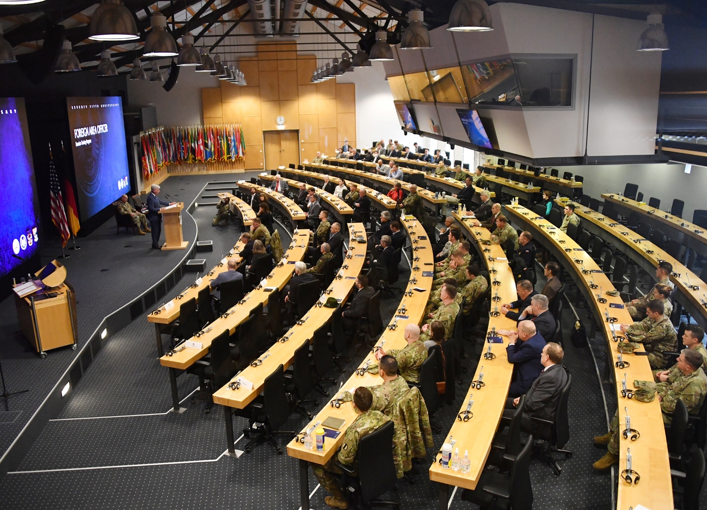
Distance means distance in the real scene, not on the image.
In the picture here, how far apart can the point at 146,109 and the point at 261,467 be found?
1943 cm

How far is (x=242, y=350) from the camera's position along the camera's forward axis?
23.8 ft

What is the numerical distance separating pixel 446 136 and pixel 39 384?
35.7ft

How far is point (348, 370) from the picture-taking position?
25.5 ft

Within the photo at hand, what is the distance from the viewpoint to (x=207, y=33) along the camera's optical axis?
963 inches

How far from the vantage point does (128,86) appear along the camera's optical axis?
988 inches

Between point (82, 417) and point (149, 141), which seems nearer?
point (82, 417)

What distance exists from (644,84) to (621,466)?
294 inches

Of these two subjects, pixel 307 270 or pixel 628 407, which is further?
pixel 307 270

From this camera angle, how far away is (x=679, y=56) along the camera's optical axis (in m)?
9.24

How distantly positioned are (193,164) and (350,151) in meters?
7.49

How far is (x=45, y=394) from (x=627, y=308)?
7.56 meters

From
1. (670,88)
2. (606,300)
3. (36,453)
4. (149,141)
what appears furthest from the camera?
(149,141)

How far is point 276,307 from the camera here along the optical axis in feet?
27.5

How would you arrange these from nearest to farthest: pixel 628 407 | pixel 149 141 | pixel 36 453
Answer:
pixel 628 407, pixel 36 453, pixel 149 141

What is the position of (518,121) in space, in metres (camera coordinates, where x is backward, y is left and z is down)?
(-9.57, -2.86, -2.32)

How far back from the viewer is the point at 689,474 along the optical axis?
420 centimetres

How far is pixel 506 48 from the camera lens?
8.73m

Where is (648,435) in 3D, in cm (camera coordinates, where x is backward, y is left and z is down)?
(-467, -249, 152)

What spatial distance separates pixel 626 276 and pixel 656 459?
741 centimetres

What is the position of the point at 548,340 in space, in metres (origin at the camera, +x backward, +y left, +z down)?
(-6.59, -2.32, 1.02)

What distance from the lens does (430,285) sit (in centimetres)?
850

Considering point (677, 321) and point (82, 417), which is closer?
point (82, 417)
